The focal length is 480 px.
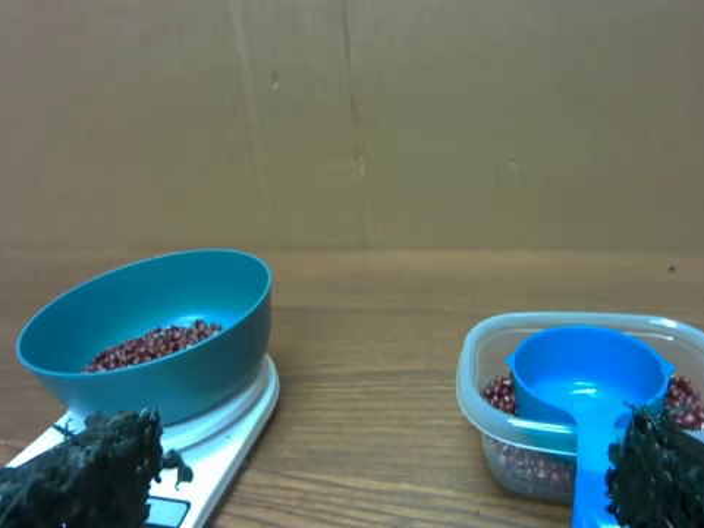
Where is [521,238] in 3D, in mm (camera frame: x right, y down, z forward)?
(217, -33, 591)

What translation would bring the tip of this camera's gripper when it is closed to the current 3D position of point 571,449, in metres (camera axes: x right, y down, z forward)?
(0.102, 0.059, 0.135)

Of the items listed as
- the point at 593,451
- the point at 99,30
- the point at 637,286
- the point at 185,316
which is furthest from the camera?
the point at 99,30

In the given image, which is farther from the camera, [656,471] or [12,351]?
[12,351]

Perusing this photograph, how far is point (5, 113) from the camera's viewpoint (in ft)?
2.396

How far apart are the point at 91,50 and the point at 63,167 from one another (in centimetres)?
18.6

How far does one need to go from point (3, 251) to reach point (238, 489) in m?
0.727

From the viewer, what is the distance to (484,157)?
0.564 meters

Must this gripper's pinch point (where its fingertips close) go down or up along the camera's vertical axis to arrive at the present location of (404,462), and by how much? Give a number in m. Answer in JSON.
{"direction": "down", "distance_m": 0.100}

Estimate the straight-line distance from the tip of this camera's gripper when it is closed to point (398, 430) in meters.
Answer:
0.268

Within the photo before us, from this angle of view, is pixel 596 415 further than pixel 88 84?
No

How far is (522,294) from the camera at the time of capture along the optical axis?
1.631ft

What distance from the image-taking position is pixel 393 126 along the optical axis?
58.0 cm

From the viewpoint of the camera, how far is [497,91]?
530 mm

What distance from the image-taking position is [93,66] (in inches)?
26.00

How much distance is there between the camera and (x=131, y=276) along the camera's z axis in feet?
1.377

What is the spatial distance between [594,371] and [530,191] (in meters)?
0.309

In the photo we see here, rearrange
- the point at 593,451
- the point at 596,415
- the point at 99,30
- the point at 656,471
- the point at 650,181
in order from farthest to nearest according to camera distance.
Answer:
the point at 99,30
the point at 650,181
the point at 596,415
the point at 593,451
the point at 656,471

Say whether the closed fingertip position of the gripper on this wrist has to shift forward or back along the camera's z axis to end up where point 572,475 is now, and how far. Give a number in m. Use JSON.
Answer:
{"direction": "forward", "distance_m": 0.154}

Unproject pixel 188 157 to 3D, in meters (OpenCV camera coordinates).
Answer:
(-0.224, -0.147, 0.676)

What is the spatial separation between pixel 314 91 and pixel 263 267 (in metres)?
0.303

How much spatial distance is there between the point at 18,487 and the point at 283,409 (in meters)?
0.329

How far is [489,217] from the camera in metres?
0.592

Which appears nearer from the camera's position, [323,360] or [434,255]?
[323,360]

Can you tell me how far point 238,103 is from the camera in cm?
62.4

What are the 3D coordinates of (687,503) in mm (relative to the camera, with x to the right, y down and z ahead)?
(54, 39, 72)

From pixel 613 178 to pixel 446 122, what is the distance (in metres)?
0.207
